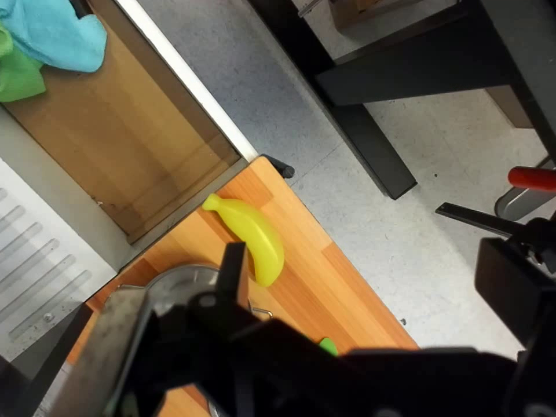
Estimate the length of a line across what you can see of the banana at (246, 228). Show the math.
Physical size ≈ 8.0 cm
Edges: (224, 198), (280, 275)
Size in pixels = sqrt((280 - 224)^2 + (275 - 198)^2) = 95 px
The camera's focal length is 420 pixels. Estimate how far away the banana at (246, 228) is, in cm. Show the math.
Depth = focal length * physical size / size in pixels = 420 * 8.0 / 95 = 35.4 cm
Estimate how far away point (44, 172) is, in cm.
37.3
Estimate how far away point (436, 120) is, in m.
1.029
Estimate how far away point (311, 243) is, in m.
0.390
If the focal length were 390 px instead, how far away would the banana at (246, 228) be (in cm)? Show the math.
Depth = focal length * physical size / size in pixels = 390 * 8.0 / 95 = 32.8 cm
